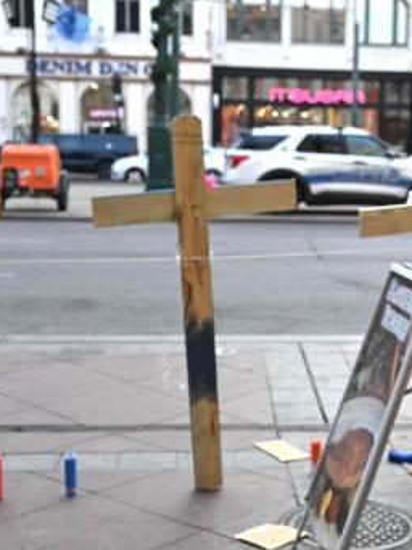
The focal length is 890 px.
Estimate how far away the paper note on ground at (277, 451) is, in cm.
515.6
